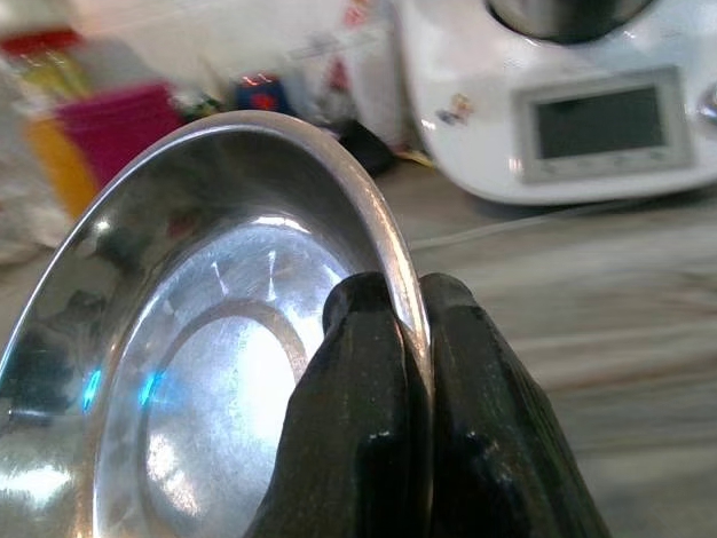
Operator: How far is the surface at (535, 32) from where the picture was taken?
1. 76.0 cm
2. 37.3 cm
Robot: 2.
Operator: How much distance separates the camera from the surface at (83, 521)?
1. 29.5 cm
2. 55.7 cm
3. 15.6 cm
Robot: 3.
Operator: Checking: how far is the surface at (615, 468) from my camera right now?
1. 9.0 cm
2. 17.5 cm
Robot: 2.
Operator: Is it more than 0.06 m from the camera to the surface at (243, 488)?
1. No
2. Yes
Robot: 2.
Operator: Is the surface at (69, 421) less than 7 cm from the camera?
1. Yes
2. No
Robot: 2.
